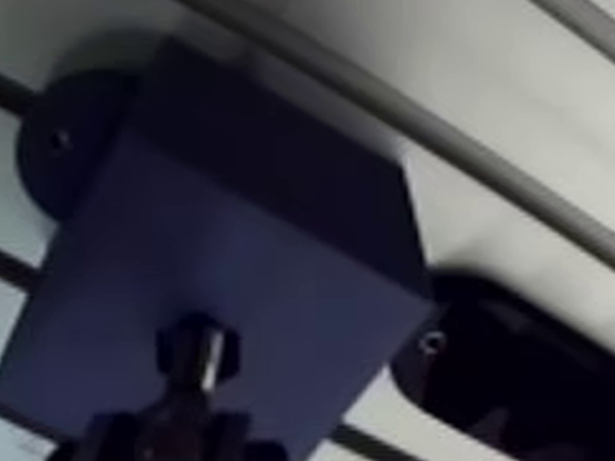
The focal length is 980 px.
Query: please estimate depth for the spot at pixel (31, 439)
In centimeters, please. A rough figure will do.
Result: 31 cm.
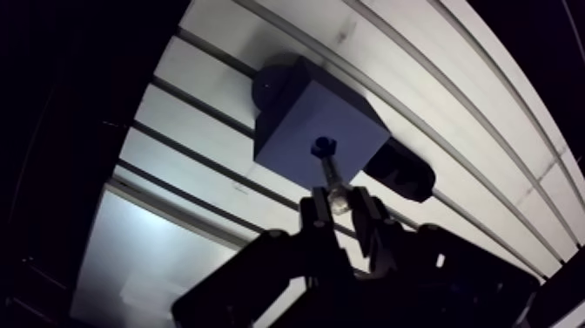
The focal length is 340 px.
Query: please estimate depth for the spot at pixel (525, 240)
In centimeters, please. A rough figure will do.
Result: 43 cm.
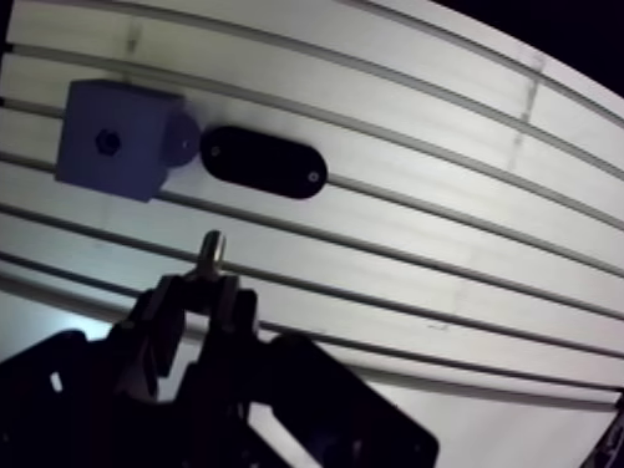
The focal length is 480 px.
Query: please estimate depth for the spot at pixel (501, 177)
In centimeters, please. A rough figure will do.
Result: 42 cm.
